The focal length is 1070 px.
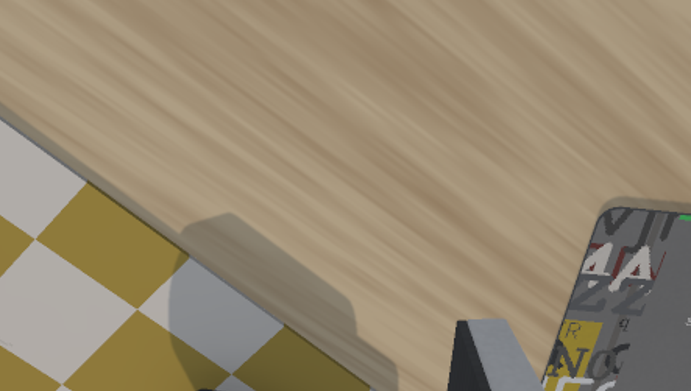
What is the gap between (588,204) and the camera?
0.580 feet

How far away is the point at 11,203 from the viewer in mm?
164

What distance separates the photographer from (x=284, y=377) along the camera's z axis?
0.609ft

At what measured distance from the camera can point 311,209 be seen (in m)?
0.171

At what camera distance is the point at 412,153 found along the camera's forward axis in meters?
0.169

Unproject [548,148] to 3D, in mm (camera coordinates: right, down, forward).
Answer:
(31, -7, 171)

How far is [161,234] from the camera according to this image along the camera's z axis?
0.559 ft

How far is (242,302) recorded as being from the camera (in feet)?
0.582

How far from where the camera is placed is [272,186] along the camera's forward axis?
169mm

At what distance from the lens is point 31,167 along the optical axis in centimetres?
16.1
